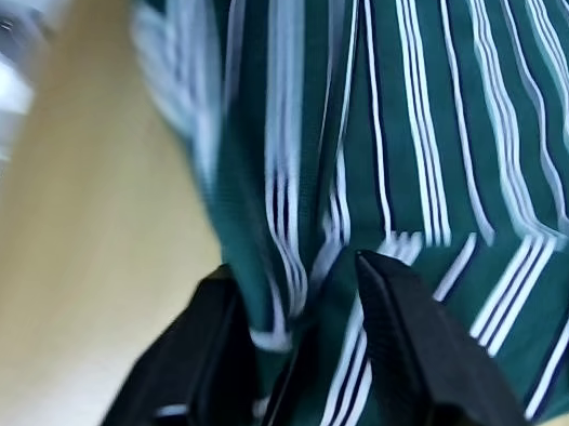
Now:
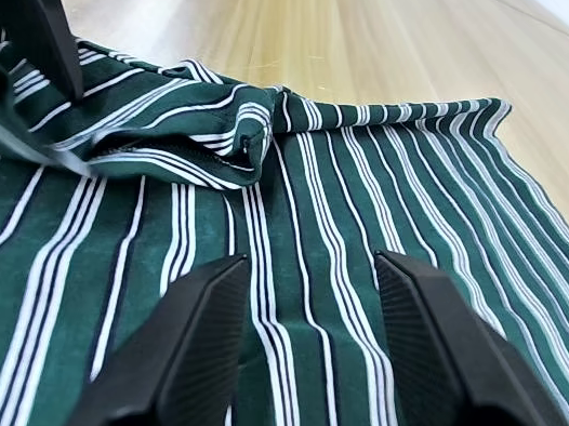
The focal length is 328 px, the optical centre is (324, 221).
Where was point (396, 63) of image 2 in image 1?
out of view
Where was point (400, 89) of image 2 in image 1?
out of view
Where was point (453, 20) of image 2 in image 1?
out of view
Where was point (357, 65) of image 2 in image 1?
out of view
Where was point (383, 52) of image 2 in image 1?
out of view
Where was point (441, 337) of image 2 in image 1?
on the gripper
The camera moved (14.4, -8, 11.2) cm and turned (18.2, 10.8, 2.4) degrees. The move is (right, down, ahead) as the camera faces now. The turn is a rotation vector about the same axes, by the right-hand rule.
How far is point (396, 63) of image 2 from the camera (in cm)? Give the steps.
Same point in image 1: out of view, so can't triangulate
Depth by eye ≈ 29.9 cm
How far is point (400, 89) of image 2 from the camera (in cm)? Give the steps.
Same point in image 1: out of view, so can't triangulate
Depth by eye ≈ 27.3 cm
